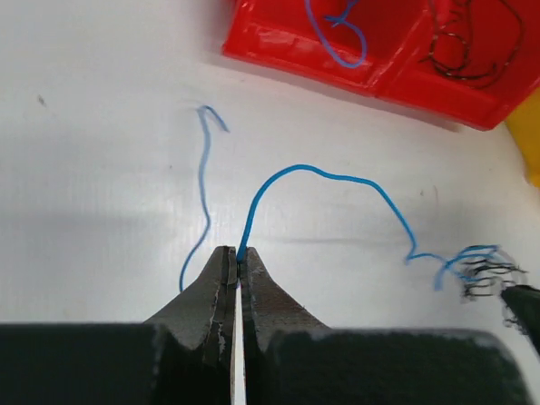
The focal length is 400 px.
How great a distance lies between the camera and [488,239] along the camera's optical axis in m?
0.39

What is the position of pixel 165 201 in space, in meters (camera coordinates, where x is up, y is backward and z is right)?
(0.001, -0.266, -0.074)

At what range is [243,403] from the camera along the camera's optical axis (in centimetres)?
28.4

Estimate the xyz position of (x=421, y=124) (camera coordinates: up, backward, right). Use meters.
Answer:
(0.068, -0.356, 0.133)

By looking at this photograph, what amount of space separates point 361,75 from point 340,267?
0.15 m

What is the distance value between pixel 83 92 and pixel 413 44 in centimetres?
22.0

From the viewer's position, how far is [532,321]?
0.30m

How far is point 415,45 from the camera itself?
0.875ft

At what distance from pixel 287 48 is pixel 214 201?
0.376 feet

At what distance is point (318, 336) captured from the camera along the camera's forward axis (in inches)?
1.28

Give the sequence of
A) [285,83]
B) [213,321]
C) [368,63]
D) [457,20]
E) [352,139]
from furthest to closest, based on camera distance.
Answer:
1. [457,20]
2. [352,139]
3. [285,83]
4. [368,63]
5. [213,321]

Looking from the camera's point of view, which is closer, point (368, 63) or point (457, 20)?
point (368, 63)

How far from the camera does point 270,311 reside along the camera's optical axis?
0.274ft

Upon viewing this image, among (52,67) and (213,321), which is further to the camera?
(52,67)

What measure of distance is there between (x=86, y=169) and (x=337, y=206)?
19.0 centimetres

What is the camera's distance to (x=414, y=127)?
353 mm

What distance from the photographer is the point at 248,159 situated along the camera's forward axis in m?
0.29

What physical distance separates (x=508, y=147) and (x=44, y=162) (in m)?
0.41

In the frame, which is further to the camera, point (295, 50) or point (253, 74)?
point (253, 74)

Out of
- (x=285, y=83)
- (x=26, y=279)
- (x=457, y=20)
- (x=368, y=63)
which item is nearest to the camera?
(x=26, y=279)

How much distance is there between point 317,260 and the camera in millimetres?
313

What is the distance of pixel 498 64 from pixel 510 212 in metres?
0.15

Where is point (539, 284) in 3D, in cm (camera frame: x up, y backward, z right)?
(-8.4, -41.5, 27.5)
